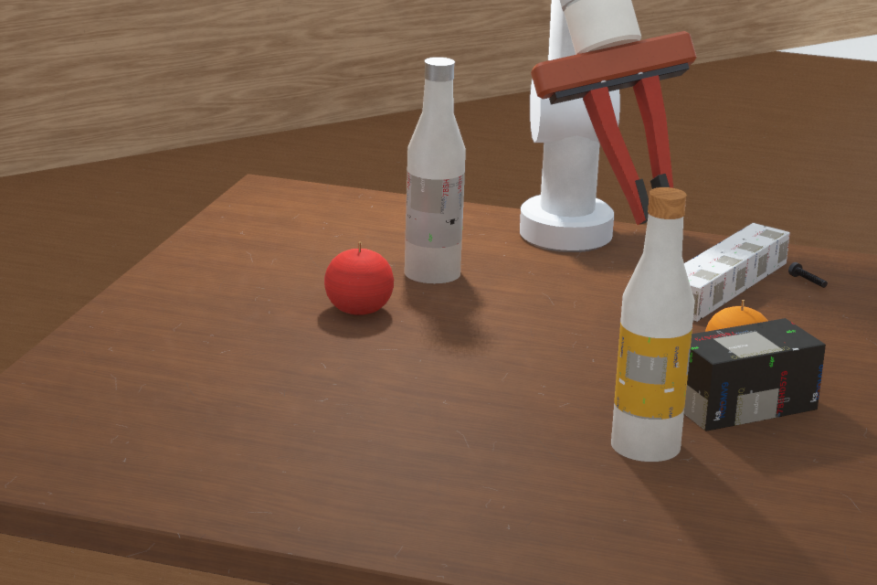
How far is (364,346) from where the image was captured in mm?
1703

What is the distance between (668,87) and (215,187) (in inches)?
68.33

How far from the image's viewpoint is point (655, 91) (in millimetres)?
1512

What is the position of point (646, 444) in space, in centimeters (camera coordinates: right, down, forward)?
(17.6, 12.9, 150.0)

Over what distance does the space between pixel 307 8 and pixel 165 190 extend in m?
0.76

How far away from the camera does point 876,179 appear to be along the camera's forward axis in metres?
4.95

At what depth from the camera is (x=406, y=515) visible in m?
1.41

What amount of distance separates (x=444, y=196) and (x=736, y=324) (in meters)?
0.35

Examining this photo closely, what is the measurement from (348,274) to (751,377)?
415 mm

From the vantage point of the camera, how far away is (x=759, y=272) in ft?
6.18

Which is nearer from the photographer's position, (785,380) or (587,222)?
(785,380)

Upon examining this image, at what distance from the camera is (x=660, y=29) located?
5.87 m

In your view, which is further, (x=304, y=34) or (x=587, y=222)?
(x=304, y=34)

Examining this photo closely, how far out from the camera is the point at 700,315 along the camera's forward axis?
1787 mm

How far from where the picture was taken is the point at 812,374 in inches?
62.59

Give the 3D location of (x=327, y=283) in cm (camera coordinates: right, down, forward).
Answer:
(-11.0, -0.9, 175.4)

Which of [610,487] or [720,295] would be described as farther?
[720,295]
